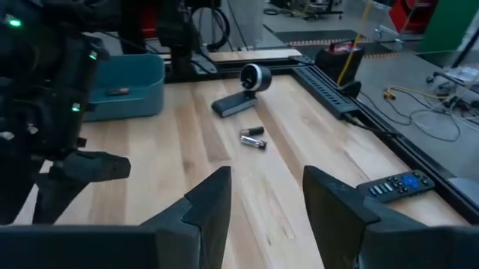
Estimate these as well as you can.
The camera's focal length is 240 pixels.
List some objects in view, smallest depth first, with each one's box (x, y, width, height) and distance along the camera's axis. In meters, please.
1. black remote control: [356, 170, 79, 33]; 0.378 m
2. battery: [240, 135, 27, 15]; 0.453 m
3. battery: [240, 126, 24, 10]; 0.483 m
4. teal plastic bin: [84, 55, 81, 66]; 0.562 m
5. black power strip: [293, 66, 66, 54]; 0.626 m
6. battery: [315, 40, 49, 46]; 2.107 m
7. red machine: [389, 0, 49, 34]; 3.383 m

